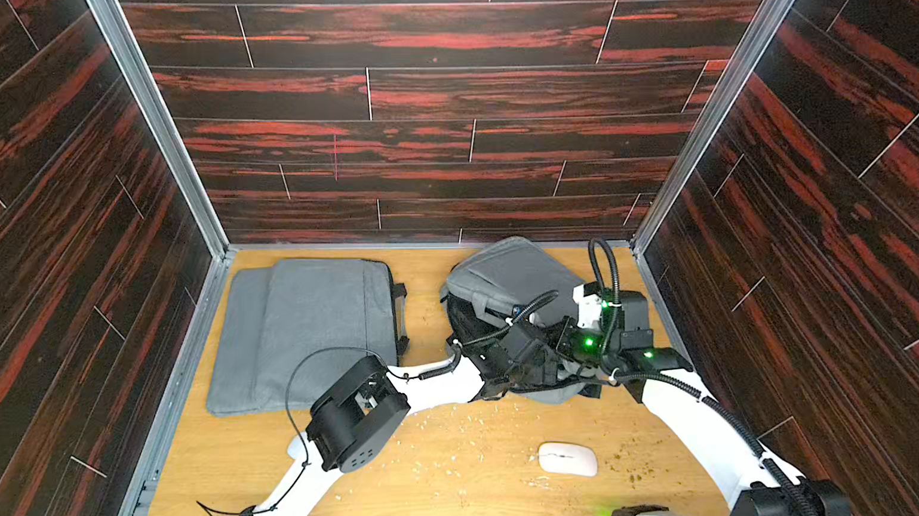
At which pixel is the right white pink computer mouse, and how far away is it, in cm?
(571, 459), 83.9 cm
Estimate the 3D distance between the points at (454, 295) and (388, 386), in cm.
46.8
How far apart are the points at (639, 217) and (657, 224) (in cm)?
4.9
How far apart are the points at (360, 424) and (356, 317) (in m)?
0.46
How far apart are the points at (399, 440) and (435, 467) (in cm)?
8.6
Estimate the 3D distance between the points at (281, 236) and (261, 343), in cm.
37.6
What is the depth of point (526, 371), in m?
0.79
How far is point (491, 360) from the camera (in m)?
0.75
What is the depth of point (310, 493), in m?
0.59
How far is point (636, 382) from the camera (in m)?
0.60
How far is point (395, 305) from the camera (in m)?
1.05
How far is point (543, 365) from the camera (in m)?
0.82
